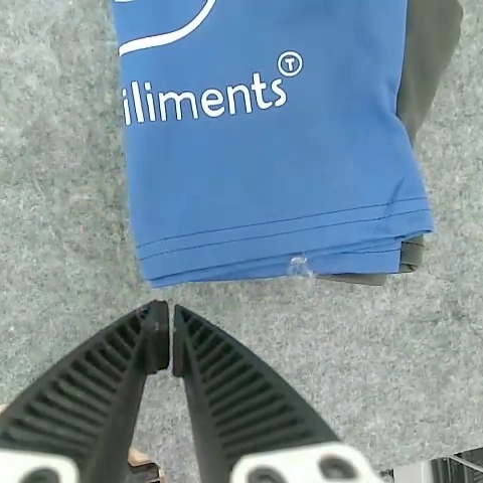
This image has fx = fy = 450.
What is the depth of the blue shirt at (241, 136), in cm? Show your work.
Physical size ~ 14.1 cm
Endpoints: (125, 144), (404, 127)
Apparent size = sqrt((404 - 125)**2 + (144 - 127)**2) = 280 px
Depth = focal length * physical size / apparent size = 450 * 14.1 / 280 = 22.7 cm
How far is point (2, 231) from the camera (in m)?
0.244
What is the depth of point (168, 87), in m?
0.220
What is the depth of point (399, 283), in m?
0.295
